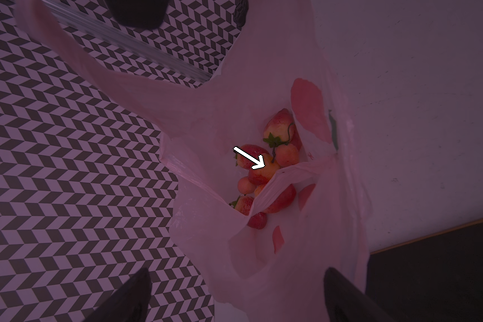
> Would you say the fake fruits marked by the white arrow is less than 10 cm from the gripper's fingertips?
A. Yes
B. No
B
